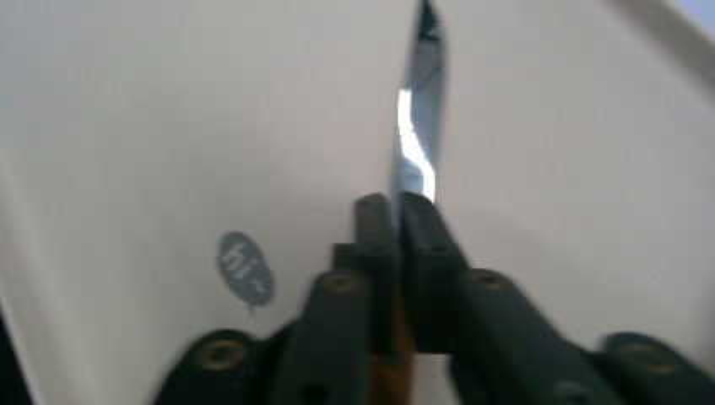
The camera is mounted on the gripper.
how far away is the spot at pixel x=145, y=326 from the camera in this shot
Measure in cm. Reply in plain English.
The estimated depth of the spot at pixel x=145, y=326 from the camera is 14.6 centimeters.
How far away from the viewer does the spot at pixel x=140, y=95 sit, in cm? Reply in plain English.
From where the picture was taken, the spot at pixel x=140, y=95 is about 17.2 centimeters away.
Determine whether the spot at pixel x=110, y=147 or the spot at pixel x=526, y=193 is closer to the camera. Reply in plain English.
Comparing how far the spot at pixel x=110, y=147 and the spot at pixel x=526, y=193 are from the camera, the nearer is the spot at pixel x=526, y=193.
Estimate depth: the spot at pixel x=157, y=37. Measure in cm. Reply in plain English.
The picture puts the spot at pixel x=157, y=37 at a depth of 17.8 centimeters.
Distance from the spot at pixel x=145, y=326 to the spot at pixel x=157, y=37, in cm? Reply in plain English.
A string stretched from the spot at pixel x=157, y=37 to the spot at pixel x=145, y=326 would measure 13.5 centimeters.
